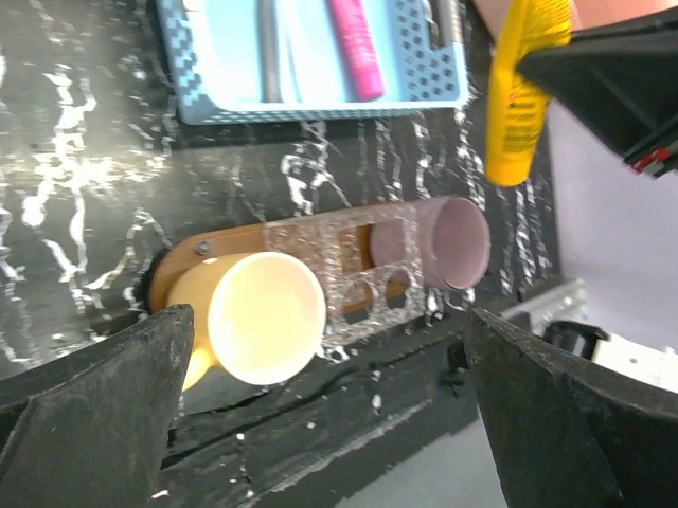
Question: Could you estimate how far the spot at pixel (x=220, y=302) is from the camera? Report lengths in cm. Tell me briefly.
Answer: Somewhere near 25.9 centimetres.

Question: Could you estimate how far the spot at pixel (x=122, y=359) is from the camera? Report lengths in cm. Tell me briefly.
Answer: Somewhere near 9.8 centimetres.

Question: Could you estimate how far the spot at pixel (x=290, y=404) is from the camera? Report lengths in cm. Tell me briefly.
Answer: Somewhere near 44.7 centimetres.

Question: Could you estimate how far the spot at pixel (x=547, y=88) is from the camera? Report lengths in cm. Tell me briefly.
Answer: Somewhere near 26.1 centimetres.

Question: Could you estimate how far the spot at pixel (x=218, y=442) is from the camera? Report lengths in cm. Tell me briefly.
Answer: Somewhere near 39.6 centimetres.

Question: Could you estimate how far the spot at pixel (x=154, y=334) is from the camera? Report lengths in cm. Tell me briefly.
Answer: Somewhere near 11.5 centimetres.

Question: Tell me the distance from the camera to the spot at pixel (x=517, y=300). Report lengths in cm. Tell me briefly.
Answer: The depth is 70.7 centimetres.

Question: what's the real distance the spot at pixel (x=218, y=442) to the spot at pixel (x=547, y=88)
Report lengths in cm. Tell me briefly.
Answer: Looks like 36.8 centimetres.

